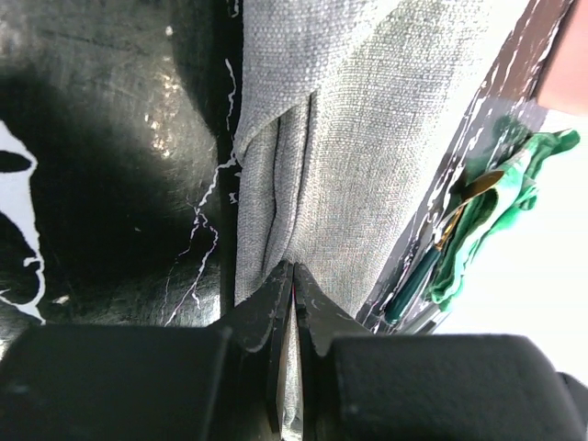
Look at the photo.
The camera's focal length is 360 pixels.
1. Would you say the teal handle at [417, 277] is left or right of the gripper? Return JSON.
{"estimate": "right"}
2. I'm aiming for the cloth at [492, 211]: left or right from here? Return JSON.
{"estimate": "right"}
3. In this picture, how far from the camera is the cloth at [492, 211]? Answer in cm. Return JSON.
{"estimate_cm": 39.0}
4. How much farther forward along the gripper's axis is the teal handle at [417, 277] than the fingertips? Answer in cm. Return JSON.
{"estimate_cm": 10.0}
